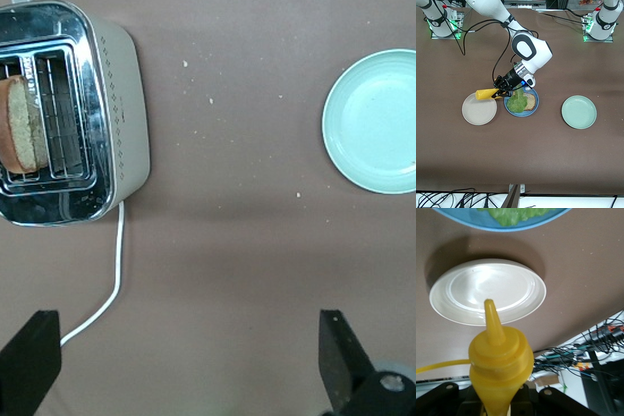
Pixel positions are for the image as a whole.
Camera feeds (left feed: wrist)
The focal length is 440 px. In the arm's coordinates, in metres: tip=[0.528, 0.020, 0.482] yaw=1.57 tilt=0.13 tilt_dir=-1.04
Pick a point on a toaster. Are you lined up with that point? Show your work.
Toaster: pixel (55, 109)
Spot straight below the gripper: (251, 143)
Offset right in the picture ≈ -0.209 m
Offset up in the picture ≈ 0.063 m
Picture right, in the arm's axes = (cos(yaw), sin(yaw)) = (cos(1.57), sin(1.57)) = (0.001, 1.000)
Picture up, in the arm's axes = (-sin(yaw), cos(yaw)) = (-1.000, 0.001)
Move = offset right · picture right + offset up · picture up = -0.209 · (0.001, 1.000) + 0.063 · (-1.000, 0.001) = (-0.063, -0.209) m
Goal = tip + move = (0.528, 0.020) + (-0.063, -0.209) = (0.465, -0.189) m
Distance to move = √((-0.063)² + (-0.209)²) = 0.218 m
Lined up (within 0.02 m)? 0.218 ≥ 0.02, so no
